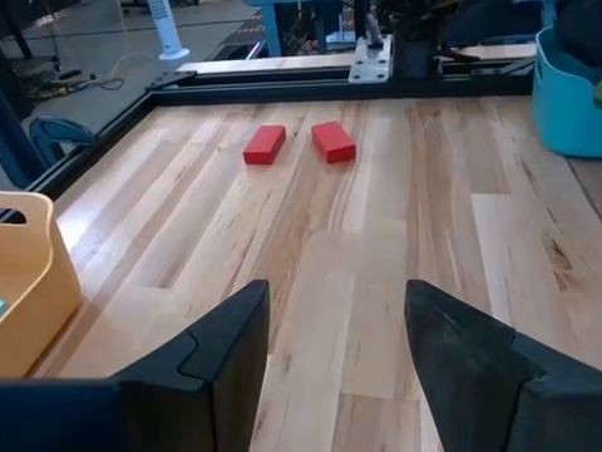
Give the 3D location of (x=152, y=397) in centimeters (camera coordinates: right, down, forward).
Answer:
(-1.5, 1.7, 4.1)

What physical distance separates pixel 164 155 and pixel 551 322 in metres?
0.407

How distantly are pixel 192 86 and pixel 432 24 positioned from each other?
1.147ft

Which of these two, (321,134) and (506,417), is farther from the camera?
(321,134)

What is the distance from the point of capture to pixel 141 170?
447mm

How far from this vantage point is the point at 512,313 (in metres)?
0.248

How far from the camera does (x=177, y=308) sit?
287 mm

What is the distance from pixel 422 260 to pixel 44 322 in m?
0.256

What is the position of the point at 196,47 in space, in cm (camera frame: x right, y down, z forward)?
(-92.1, -157.0, 358.1)

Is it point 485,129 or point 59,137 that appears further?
point 59,137

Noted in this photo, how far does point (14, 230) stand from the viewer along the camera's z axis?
293 mm

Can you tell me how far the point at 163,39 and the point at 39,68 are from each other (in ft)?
3.921

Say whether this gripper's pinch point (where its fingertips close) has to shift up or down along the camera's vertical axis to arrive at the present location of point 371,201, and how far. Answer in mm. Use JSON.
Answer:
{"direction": "up", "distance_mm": 41}

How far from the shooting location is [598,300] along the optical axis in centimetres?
24.6

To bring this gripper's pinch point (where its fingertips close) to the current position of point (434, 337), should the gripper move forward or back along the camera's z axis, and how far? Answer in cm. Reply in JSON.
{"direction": "back", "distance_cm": 2.2}

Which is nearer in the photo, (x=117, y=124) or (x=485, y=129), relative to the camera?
(x=485, y=129)

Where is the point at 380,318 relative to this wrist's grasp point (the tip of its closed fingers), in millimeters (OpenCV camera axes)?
(40, 39, 149)

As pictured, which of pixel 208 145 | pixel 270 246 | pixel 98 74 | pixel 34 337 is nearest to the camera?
pixel 34 337

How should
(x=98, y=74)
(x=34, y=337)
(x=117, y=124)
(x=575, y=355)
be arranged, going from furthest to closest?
(x=98, y=74) → (x=117, y=124) → (x=34, y=337) → (x=575, y=355)

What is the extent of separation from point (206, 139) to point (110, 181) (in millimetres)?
117

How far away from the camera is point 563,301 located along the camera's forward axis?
0.820ft

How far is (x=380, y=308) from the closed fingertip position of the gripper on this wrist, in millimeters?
164

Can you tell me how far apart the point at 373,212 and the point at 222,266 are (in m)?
0.131

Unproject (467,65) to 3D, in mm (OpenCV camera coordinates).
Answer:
(210, -202, 511)

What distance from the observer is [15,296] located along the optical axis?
30.8cm

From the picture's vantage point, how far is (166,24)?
3445mm

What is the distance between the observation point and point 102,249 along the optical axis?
34.9 cm
